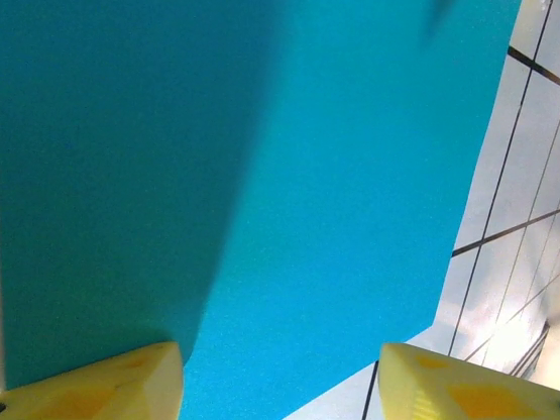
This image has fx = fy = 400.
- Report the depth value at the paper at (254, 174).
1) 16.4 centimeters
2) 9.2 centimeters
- 2) 9.2 centimeters
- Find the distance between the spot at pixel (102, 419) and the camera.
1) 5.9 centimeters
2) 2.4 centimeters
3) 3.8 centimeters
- 1) 5.9 centimeters
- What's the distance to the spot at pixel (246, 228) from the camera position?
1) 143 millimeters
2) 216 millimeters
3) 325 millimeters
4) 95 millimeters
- 4) 95 millimeters
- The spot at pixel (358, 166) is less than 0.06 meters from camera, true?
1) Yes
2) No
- 2) No
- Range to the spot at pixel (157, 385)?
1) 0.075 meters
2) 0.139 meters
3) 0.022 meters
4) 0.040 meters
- 1) 0.075 meters
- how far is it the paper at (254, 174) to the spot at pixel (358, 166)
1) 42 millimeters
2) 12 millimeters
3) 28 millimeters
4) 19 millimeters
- 1) 42 millimeters
